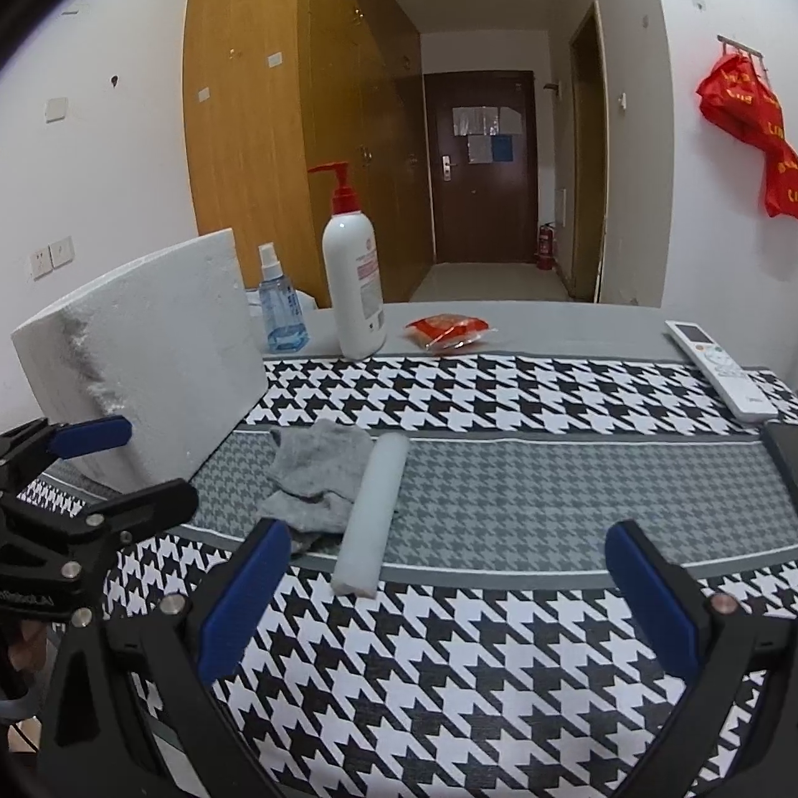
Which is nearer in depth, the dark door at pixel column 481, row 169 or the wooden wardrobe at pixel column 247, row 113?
Should be the wooden wardrobe.
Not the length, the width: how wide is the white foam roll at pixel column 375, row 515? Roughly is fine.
Somewhere near 22 mm.
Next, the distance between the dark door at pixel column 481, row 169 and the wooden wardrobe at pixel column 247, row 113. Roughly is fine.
They're about 2671 mm apart.
